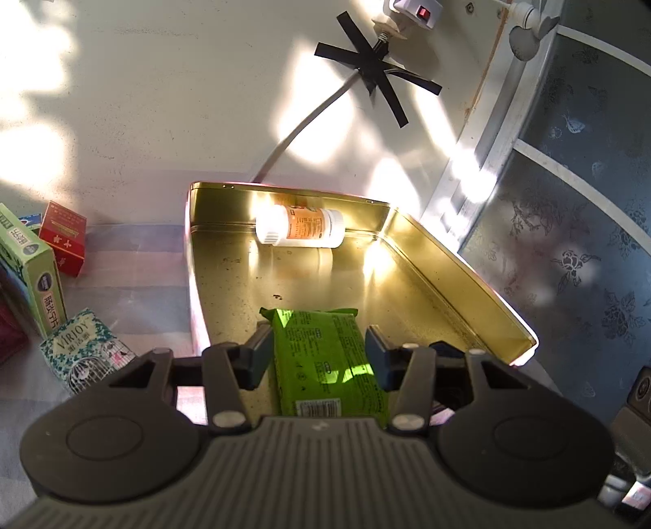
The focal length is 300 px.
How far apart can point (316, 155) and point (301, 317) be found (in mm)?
254

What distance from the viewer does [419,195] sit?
567mm

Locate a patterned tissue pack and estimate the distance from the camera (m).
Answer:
(86, 350), 0.157 m

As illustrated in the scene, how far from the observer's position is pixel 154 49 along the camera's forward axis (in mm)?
228

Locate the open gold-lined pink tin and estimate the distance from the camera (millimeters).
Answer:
(468, 281), 345 millimeters

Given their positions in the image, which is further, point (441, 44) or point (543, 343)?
point (543, 343)

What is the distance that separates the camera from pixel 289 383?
193 millimetres

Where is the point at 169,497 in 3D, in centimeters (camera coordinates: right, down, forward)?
(-2.6, 4.0, 3.6)

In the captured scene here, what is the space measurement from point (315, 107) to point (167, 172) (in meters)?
0.206

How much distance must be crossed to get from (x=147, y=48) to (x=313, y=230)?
0.295 metres

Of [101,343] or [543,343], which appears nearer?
[101,343]

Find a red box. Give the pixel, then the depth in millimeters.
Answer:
(63,236), 223 millimeters

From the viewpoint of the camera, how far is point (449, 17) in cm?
33.3

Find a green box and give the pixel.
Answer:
(33, 277)

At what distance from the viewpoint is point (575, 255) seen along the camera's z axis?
0.381 metres

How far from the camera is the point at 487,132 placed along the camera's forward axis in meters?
0.471

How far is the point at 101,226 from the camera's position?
0.306m

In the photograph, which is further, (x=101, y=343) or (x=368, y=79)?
(x=368, y=79)

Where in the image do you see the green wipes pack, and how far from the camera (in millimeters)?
[326, 358], 218 millimeters

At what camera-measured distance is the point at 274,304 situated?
0.980 ft

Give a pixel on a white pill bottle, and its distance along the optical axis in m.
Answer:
(301, 232), 0.367 m

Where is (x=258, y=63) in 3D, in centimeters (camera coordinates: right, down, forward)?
(-7.0, -22.9, 29.3)

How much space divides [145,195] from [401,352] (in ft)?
1.156
